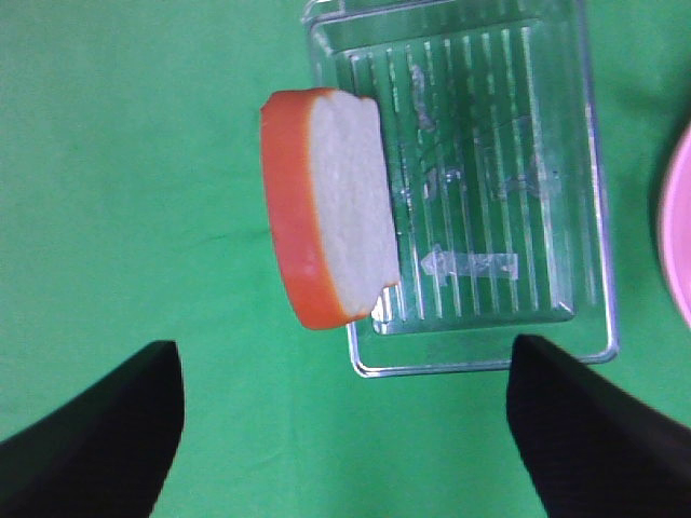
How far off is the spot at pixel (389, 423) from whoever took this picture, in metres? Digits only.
0.335
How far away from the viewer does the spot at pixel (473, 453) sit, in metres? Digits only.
0.331
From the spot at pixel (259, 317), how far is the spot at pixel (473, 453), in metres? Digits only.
0.157
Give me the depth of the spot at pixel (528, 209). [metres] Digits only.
0.308
